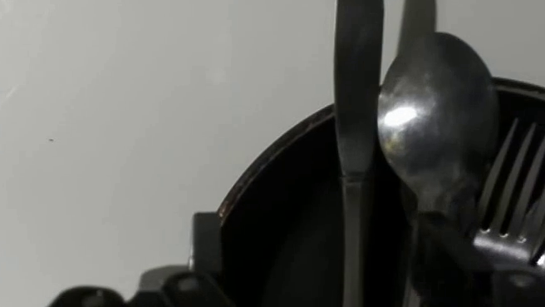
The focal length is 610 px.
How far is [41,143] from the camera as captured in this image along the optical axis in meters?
0.252

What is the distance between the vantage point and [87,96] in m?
0.255

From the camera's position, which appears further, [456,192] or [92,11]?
[92,11]

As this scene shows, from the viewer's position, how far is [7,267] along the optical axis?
0.815ft

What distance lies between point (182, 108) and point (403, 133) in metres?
0.091

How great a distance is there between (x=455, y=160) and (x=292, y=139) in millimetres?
60

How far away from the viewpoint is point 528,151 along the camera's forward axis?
24.6 centimetres

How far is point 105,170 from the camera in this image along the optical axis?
0.831 ft

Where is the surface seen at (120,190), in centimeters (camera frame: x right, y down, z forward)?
(-6.5, 1.6, 25.3)

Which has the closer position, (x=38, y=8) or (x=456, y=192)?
(x=456, y=192)

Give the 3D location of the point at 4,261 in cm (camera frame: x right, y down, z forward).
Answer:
(-11.4, 4.6, 24.8)

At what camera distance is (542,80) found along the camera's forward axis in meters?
0.266

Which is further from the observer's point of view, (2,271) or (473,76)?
(2,271)

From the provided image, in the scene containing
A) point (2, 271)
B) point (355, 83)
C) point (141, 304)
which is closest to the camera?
point (141, 304)

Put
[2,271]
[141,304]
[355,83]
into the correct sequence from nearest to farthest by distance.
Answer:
[141,304], [355,83], [2,271]

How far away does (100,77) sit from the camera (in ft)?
0.839

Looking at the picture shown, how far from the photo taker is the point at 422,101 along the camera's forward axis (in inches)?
8.93

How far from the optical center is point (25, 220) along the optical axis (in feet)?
0.820

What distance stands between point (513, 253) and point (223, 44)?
0.144 metres

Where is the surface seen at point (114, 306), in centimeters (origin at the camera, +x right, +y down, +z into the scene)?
(-3.0, 2.9, 11.2)

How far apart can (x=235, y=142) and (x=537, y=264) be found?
0.426 ft

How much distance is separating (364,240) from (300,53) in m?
0.083

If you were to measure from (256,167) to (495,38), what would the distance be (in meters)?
0.120
